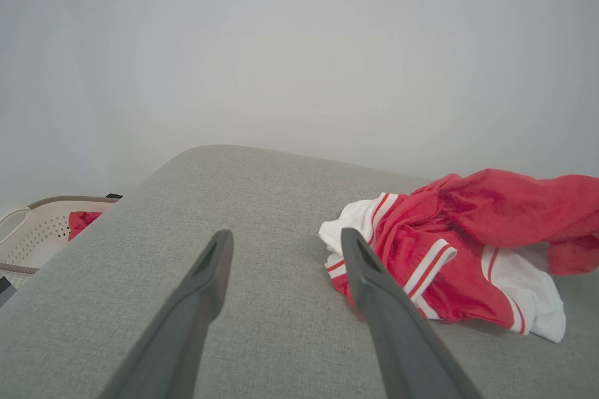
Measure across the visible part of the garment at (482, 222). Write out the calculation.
Physical size ~ 13.6 cm
Endpoints: (481, 318), (483, 170)
Size in the image = sqrt((483 - 481)**2 + (318 - 170)**2) = 148 px
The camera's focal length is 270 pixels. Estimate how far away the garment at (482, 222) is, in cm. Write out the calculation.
Distance from the camera = focal length * physical size / size in the image = 270 * 13.6 / 148 = 24.8 cm
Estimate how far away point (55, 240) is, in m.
0.704
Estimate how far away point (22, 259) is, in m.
0.605
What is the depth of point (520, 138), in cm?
62.2
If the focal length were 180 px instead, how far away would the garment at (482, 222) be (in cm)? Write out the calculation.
Distance from the camera = focal length * physical size / size in the image = 180 * 13.6 / 148 = 16.5 cm
